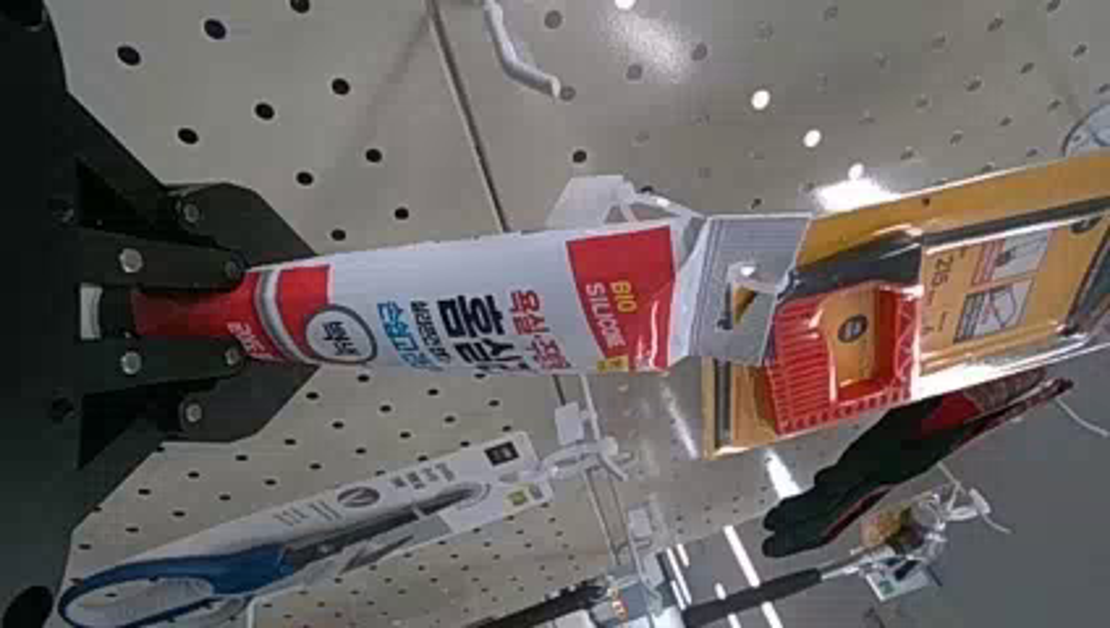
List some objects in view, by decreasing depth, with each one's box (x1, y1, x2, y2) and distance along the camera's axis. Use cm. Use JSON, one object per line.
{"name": "black red glove", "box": [762, 369, 1071, 557], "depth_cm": 39.2}
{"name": "white plastic hook", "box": [505, 403, 628, 481], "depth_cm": 25.5}
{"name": "blue handled scissors", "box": [58, 484, 482, 628], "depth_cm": 24.0}
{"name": "white plastic hook", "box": [482, 0, 560, 99], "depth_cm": 13.1}

